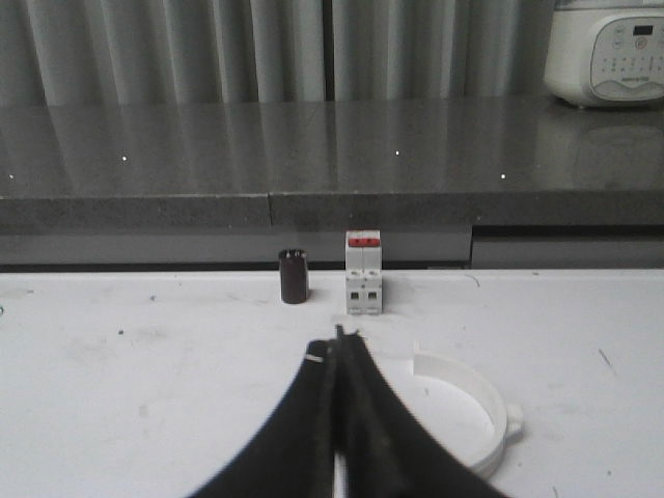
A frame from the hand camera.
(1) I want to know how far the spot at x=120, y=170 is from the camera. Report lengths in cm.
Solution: 67.3cm.
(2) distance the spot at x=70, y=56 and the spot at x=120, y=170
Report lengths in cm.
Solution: 67.7cm.
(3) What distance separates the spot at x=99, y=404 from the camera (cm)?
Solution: 41.0cm.
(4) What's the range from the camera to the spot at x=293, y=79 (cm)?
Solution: 116.5cm.
